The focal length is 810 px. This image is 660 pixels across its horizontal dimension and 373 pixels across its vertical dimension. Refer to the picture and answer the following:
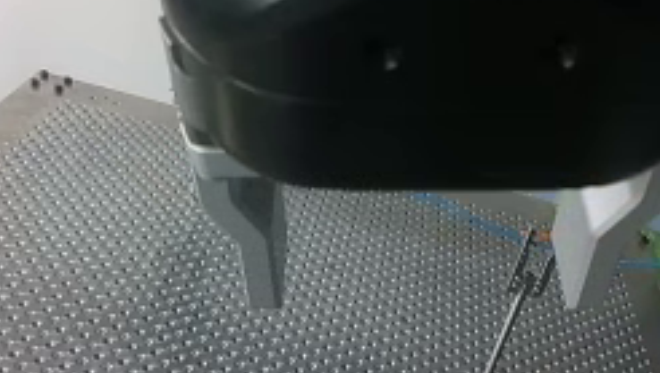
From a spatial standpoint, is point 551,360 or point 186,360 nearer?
point 186,360

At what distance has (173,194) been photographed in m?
0.90

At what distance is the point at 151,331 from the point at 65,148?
31.3 cm

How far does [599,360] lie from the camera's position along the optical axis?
792mm

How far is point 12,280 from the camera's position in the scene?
0.72m

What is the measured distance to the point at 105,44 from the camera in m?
1.52

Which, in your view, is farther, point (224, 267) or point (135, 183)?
point (135, 183)

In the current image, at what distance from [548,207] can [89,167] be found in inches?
22.58

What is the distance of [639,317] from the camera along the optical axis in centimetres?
87.6

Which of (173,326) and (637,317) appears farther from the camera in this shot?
(637,317)

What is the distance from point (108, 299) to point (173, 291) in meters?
0.06

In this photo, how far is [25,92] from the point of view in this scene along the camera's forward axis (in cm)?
101.9

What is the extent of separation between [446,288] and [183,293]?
27.5 cm

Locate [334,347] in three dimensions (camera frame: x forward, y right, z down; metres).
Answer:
(0.731, 0.003, 0.146)

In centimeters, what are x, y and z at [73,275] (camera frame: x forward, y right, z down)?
(74.5, -23.2, 8.1)

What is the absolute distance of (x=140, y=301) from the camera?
0.73 metres

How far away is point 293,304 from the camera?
774 mm

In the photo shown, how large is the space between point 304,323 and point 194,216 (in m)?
0.19

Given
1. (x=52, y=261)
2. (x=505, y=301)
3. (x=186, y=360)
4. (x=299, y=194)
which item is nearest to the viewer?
(x=186, y=360)

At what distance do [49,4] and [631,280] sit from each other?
43.33 inches

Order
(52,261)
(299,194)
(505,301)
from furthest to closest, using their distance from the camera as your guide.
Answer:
(299,194)
(505,301)
(52,261)

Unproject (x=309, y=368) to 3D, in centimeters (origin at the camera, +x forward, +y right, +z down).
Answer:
(69.9, -1.8, 15.9)

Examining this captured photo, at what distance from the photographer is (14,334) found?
0.67 metres
